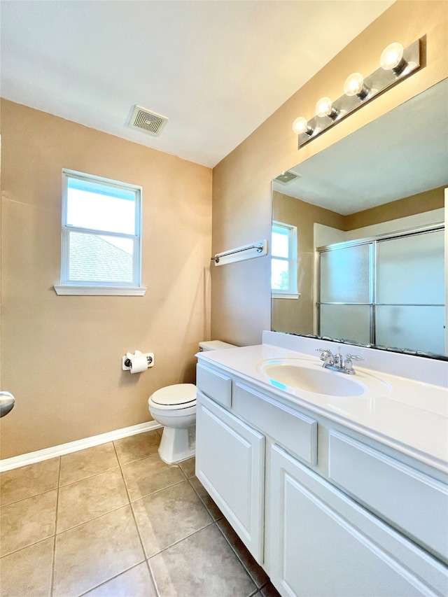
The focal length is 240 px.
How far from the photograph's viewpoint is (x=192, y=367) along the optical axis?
2.33m

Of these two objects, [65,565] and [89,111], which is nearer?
[65,565]

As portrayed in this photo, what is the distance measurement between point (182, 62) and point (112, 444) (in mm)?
2618

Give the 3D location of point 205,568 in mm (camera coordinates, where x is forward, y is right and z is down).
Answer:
(1026, -79, 1148)

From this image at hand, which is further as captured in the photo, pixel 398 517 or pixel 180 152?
pixel 180 152

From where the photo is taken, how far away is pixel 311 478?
2.43ft

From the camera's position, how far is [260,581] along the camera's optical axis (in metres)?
0.99

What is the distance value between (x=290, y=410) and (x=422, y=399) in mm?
420

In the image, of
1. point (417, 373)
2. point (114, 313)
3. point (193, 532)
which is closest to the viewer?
point (417, 373)

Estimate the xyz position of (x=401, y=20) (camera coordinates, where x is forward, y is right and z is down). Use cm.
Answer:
(104, 76, -120)

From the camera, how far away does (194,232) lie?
233cm

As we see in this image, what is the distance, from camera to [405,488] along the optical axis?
1.73 ft

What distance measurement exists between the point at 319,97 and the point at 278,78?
10.9 inches

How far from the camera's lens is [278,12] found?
1123mm

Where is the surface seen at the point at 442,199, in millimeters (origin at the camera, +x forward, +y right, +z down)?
(947, 857, -387)

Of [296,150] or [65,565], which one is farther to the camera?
[296,150]

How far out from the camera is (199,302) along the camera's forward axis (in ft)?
7.76

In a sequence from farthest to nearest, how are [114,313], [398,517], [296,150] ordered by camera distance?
1. [114,313]
2. [296,150]
3. [398,517]

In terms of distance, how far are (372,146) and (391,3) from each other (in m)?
0.57

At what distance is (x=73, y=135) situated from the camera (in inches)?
70.7

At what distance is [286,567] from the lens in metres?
0.82

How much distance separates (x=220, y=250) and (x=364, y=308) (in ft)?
4.54

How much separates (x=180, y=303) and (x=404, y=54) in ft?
6.61
